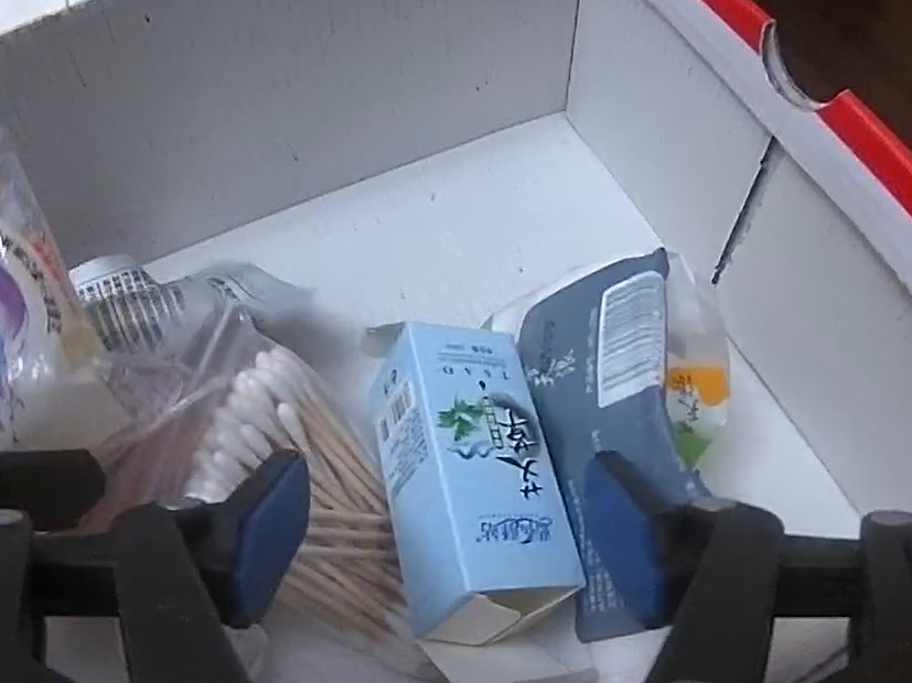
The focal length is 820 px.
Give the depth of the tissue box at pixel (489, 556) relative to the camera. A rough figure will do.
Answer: About 6 inches
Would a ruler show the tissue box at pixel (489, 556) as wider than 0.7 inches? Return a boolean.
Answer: True
